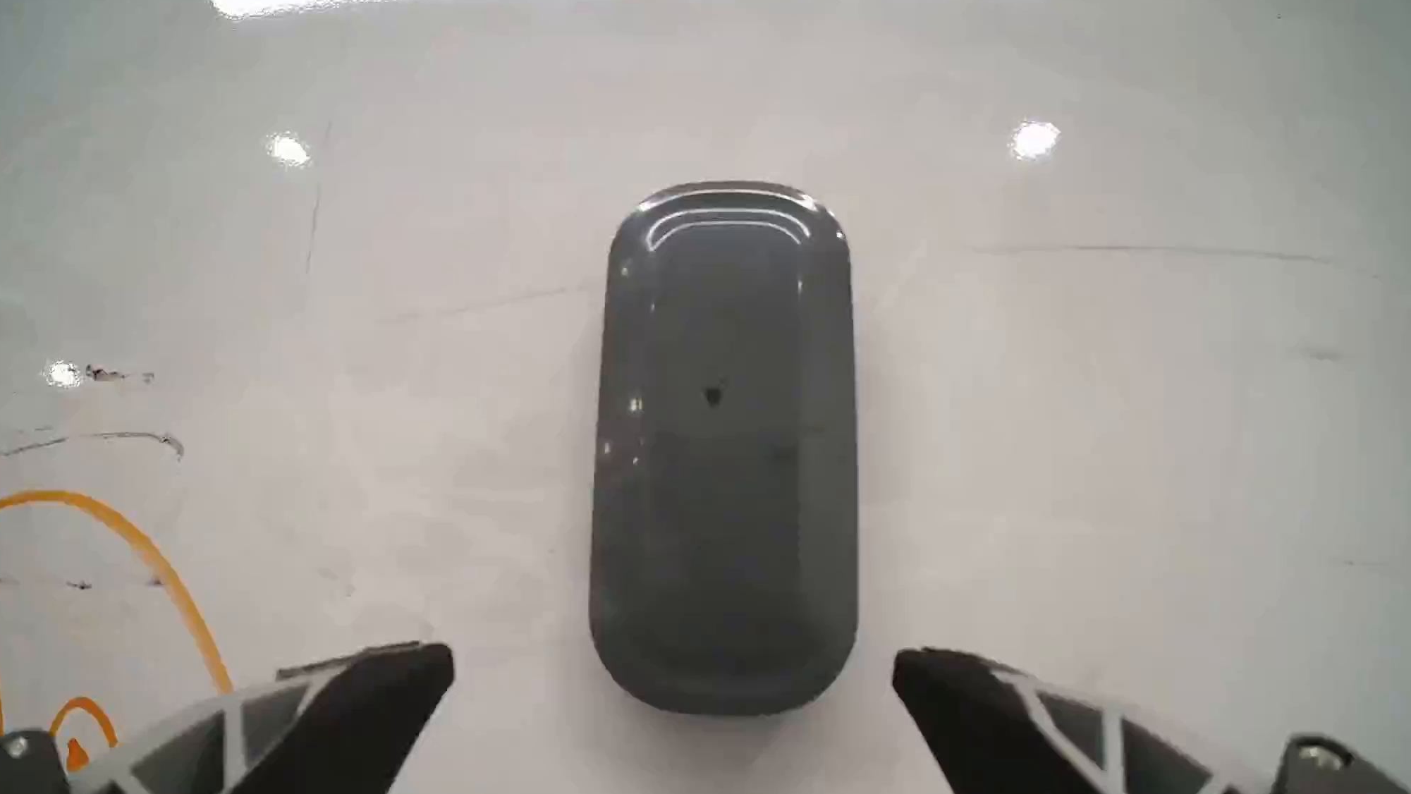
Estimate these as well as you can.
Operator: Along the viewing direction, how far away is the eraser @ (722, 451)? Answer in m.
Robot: 0.150 m
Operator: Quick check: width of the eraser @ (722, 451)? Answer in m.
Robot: 0.059 m
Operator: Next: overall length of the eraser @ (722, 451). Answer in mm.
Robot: 125 mm
